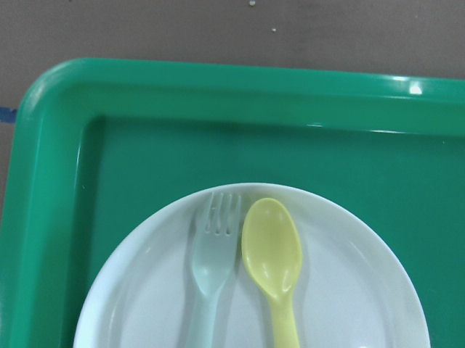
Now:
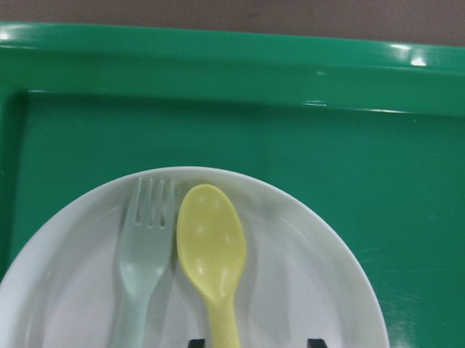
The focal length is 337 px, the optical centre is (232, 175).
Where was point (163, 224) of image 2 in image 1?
[229, 232]
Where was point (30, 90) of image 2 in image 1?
[106, 115]
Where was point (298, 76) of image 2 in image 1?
[350, 104]
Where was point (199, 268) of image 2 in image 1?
[262, 271]
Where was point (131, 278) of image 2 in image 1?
[203, 279]
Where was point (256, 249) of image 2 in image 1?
[309, 254]
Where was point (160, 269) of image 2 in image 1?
[227, 271]
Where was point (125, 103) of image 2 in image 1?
[191, 124]
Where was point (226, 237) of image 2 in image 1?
[285, 244]
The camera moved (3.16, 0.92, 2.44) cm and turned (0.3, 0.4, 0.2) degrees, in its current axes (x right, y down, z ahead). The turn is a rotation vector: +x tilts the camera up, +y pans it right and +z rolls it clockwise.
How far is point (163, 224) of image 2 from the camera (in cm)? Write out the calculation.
In image 1: (229, 232)
Lens distortion: small
Corrected for the turn = (229, 232) rotated by (-0.3, -0.4, -0.2) degrees = (227, 234)
Disparity in x = 227 − 163 = 64 px
Pixels from centre = 227 − 232 = -5 px
Depth = (focal length × move right − pixels from centre × move ahead) / disparity = (337 × 3.16 − (-5) × 2.44) / 64 = (1064.92 − (-12.2)) / 64 = 1077.12 / 64 = 16.8 cm
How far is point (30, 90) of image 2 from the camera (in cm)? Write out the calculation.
In image 1: (106, 115)
Lens distortion: small
Corrected for the turn = (106, 115) rotated by (-0.3, -0.4, -0.2) degrees = (103, 117)
Disparity in x = 103 − 30 = 73 px
Pixels from centre = 103 − 232 = -129 px
Depth = (focal length × move right − pixels from centre × move ahead) / disparity = (337 × 3.16 − (-129) × 2.44) / 73 = (1064.92 − (-314.76)) / 73 = 1379.68 / 73 = 18.9 cm
